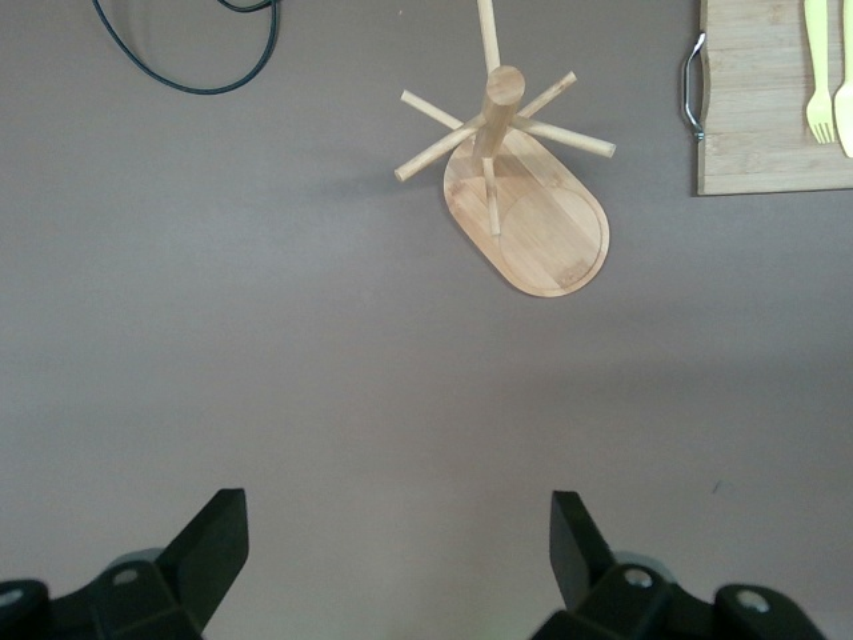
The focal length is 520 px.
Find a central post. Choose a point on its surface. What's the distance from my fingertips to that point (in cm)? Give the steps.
Where the fingertips would meet: pixel (398, 521), depth ≈ 16.4 cm
Central post: pixel (504, 86), depth ≈ 32.1 cm
Ahead = object depth - fingertip depth = 32.1 - 16.4 = 15.7 cm
Right of the fingertips ≈ 5.6 cm
Down from the fingertips ≈ -21.2 cm
Distance = √(ahead² + right² + down²) = √(15.7² + 5.6² + (-21.2)²) = 27.0 cm
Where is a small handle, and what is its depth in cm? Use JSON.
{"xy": [697, 47], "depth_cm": 57.3}
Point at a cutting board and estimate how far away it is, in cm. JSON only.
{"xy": [760, 147], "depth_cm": 57.7}
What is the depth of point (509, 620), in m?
0.68
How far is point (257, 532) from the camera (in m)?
0.68
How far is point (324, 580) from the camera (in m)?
0.68
